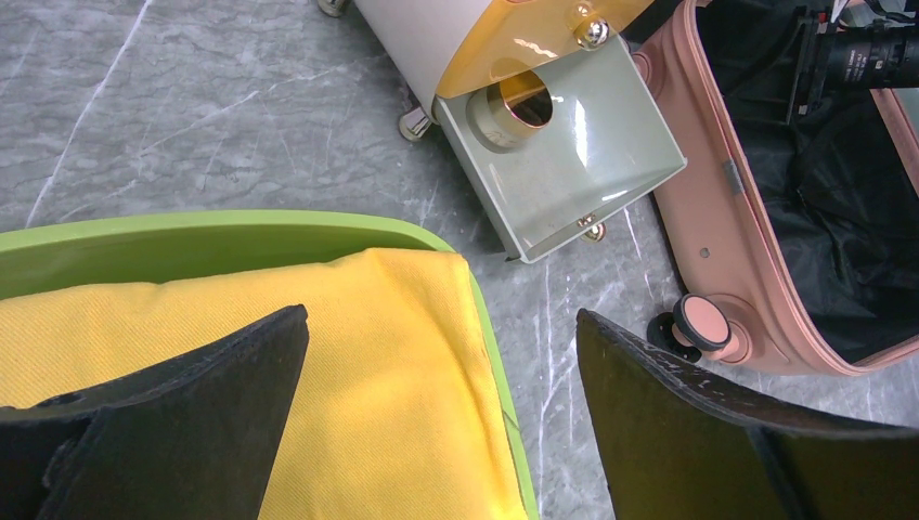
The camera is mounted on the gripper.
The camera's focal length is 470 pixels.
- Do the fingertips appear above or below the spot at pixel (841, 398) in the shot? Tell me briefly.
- The fingertips appear above the spot at pixel (841, 398) in the shot.
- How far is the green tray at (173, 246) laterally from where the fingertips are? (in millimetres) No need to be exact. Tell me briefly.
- 133 millimeters left to line up with the green tray.
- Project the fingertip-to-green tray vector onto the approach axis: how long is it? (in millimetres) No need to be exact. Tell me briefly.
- About 67 millimeters.
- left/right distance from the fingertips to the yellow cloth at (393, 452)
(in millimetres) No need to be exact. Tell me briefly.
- Looks like 26 millimeters left.
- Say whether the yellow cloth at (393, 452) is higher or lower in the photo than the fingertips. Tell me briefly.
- The yellow cloth at (393, 452) is lower in the photo.
